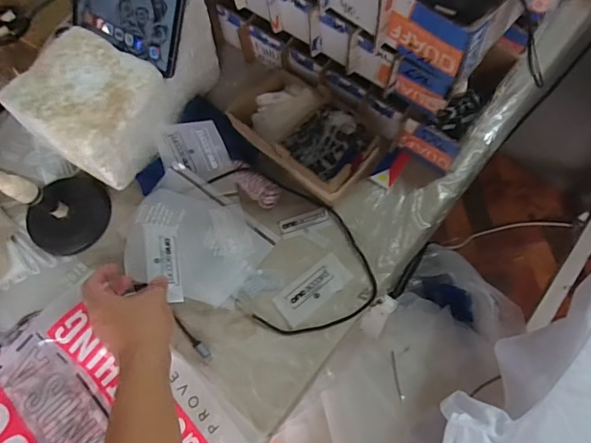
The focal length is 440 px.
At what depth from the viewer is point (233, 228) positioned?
58.9 centimetres

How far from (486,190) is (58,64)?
119.9 centimetres

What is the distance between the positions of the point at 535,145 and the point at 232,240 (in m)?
1.031

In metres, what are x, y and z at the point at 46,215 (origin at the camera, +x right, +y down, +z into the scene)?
(-0.324, -0.008, 0.601)

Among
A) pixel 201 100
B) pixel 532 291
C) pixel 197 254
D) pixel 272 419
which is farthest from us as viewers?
pixel 532 291

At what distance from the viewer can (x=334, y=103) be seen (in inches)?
22.98

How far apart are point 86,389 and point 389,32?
1.760ft

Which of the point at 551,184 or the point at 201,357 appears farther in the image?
the point at 551,184

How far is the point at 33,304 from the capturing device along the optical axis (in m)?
0.592

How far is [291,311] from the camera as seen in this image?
1.789ft

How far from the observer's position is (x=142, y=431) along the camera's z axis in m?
0.370

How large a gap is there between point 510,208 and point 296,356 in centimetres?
109.5

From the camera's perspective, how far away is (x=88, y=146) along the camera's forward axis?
516mm

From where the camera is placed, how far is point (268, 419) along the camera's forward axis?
0.503 metres

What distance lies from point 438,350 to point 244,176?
0.492 metres

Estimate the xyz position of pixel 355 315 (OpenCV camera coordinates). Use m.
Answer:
(0.074, 0.115, 0.540)

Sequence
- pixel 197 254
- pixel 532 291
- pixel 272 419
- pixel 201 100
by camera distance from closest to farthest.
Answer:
pixel 272 419
pixel 197 254
pixel 201 100
pixel 532 291

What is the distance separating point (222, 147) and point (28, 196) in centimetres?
22.8

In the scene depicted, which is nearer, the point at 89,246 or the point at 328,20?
the point at 328,20

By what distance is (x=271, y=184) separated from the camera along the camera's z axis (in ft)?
1.917

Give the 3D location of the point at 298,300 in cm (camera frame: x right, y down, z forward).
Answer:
(0.5, 9.9, 54.9)

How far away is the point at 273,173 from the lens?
0.607 metres
